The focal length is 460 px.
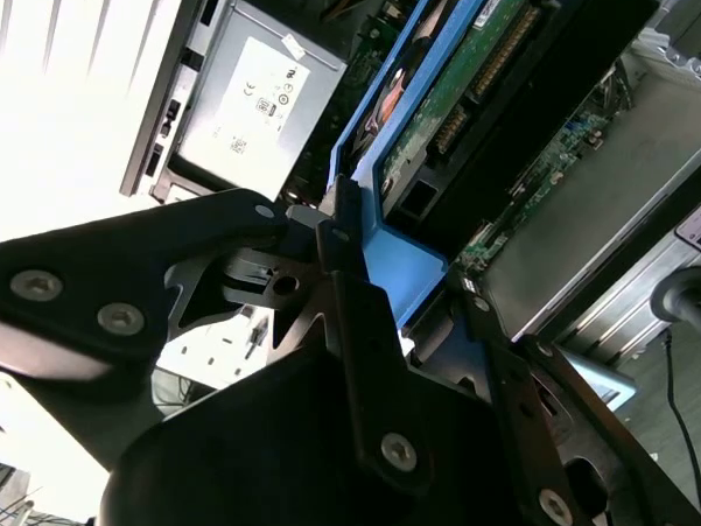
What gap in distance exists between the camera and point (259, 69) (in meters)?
0.294

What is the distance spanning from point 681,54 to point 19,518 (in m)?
2.845

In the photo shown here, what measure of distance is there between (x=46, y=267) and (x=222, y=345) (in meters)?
0.581

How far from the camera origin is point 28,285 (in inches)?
2.62

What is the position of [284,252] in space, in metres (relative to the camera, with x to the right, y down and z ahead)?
(-0.015, -0.002, 0.106)

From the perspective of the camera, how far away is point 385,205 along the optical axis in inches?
5.15

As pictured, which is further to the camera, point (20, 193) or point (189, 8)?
point (20, 193)

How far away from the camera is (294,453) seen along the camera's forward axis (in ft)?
0.212

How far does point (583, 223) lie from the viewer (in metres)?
0.400

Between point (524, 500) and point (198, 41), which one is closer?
point (524, 500)

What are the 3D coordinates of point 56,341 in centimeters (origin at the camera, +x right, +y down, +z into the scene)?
(-4.0, 1.1, 6.3)

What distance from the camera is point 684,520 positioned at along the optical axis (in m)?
0.084

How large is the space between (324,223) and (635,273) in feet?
1.838

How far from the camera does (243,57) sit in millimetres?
290

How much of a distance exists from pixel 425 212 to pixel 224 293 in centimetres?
5.6

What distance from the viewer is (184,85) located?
29.1cm

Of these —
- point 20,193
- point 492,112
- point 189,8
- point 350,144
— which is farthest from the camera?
point 20,193

